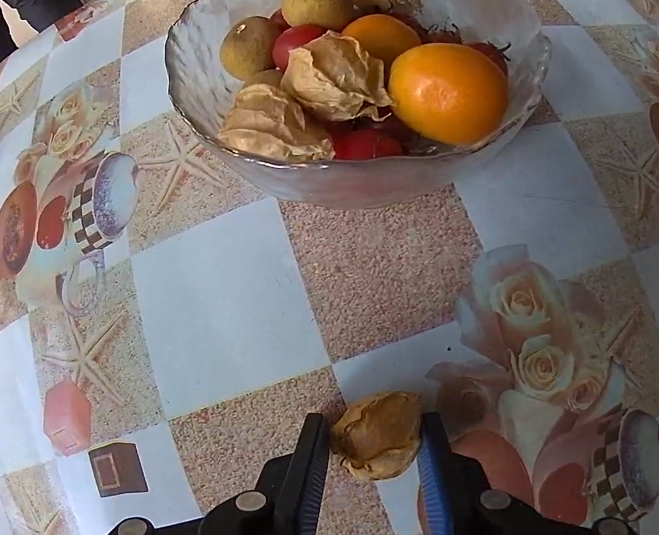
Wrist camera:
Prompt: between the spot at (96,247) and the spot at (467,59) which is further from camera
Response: spot at (96,247)

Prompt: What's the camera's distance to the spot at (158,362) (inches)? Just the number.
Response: 5.2

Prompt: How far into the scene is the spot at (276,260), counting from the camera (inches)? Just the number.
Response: 5.5

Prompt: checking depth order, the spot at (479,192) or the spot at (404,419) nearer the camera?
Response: spot at (404,419)

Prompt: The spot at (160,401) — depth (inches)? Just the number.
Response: 5.0

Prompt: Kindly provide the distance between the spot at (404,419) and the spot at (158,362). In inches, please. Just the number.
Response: 3.5

